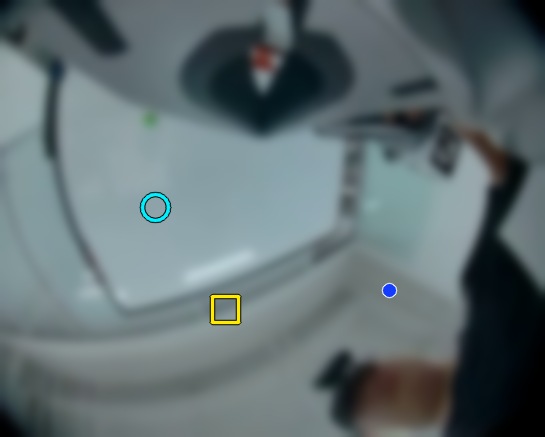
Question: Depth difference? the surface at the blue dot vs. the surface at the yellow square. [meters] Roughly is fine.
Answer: 0.77 m

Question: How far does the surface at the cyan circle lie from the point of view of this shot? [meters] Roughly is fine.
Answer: 0.34 m

